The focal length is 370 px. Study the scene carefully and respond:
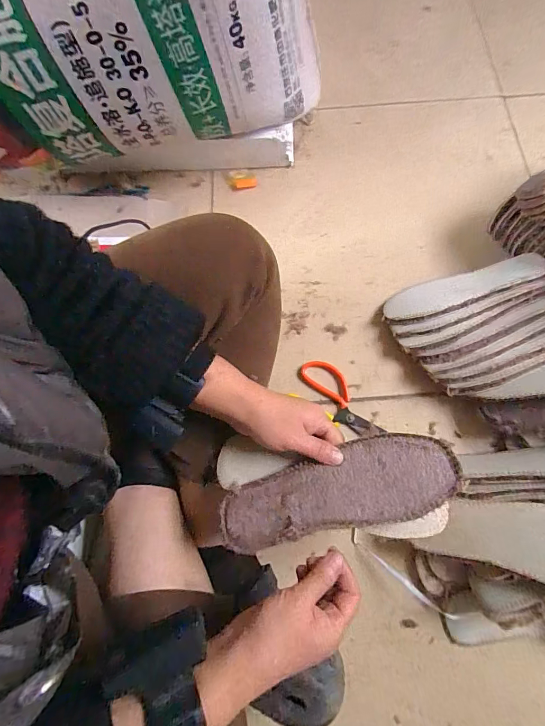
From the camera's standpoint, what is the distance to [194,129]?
22.99 inches

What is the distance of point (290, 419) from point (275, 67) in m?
0.542

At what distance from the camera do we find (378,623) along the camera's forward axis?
49.7 cm

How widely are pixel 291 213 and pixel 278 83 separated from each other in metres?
0.203

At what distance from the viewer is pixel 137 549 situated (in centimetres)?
43.2

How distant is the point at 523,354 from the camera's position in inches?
19.47

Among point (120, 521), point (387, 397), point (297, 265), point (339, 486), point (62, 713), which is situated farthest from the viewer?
point (297, 265)

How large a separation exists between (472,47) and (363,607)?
1.124 meters

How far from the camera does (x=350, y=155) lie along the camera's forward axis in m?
0.723

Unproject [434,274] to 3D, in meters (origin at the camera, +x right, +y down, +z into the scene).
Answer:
(0.283, -0.155, 0.612)

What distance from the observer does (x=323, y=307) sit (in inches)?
24.57

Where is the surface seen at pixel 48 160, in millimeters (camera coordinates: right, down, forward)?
(-333, -308, 571)

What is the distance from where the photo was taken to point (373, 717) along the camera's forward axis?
1.557 feet

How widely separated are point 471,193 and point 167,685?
816 millimetres

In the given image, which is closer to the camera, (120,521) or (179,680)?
(179,680)

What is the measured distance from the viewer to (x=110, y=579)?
16.46 inches

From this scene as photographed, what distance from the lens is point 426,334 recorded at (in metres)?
0.542

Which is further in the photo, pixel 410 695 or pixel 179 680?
pixel 410 695

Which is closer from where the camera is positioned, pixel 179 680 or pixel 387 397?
pixel 179 680

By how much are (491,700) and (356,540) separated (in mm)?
238

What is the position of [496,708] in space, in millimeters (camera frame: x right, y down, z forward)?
(278, 422, 464)

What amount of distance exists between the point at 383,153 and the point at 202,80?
1.280 feet

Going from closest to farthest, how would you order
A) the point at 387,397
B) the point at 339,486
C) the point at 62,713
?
the point at 62,713, the point at 339,486, the point at 387,397
